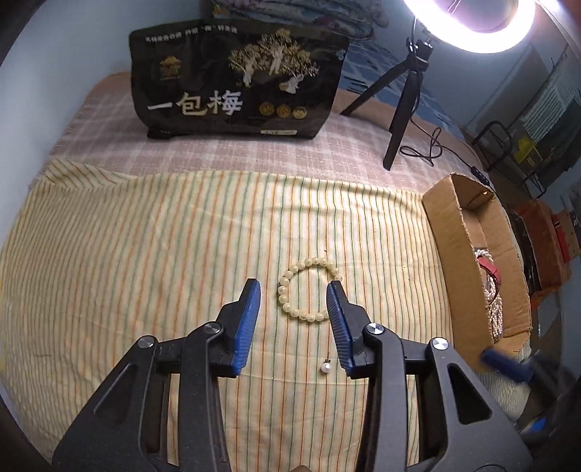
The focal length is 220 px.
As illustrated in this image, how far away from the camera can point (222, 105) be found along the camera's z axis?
215 mm

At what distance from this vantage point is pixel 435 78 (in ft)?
3.83

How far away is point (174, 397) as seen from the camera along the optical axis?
0.404 feet

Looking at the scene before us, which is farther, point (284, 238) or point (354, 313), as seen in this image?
point (284, 238)

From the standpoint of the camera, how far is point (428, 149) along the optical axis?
373 mm

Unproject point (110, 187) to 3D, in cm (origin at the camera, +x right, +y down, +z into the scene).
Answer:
(-19.3, -4.4, 18.0)

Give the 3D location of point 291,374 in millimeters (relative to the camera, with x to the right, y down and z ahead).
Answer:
(0, 118, 155)

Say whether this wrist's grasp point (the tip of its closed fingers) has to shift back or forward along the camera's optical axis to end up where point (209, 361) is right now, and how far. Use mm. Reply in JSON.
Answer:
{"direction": "back", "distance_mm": 76}

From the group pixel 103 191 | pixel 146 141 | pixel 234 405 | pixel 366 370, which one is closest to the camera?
pixel 366 370

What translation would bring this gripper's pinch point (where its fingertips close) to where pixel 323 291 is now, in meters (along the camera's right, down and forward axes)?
(0.029, 0.021, 0.064)

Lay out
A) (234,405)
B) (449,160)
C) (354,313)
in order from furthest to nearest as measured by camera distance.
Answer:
(449,160) → (234,405) → (354,313)

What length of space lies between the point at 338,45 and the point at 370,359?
0.871 ft

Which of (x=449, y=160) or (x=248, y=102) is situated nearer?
(x=248, y=102)

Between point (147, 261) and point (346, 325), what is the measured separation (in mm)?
169

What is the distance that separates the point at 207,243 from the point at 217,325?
130mm

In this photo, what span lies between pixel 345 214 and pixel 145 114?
0.26 m

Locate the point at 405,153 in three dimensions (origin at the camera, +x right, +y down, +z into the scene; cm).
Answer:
(19.1, -12.7, 32.7)

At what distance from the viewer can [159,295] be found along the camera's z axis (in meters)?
0.16

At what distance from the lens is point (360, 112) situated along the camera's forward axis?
0.36m

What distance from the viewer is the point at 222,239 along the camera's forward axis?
193 millimetres

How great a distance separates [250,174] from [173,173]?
0.271 feet

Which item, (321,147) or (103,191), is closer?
(103,191)

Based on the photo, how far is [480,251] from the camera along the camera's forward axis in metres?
0.26

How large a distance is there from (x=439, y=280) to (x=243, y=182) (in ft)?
0.85

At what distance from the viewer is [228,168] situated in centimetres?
23.1

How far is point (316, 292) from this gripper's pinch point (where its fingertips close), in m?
0.07

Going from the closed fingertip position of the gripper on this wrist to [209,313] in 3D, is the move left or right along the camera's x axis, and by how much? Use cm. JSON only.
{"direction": "left", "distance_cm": 6.5}
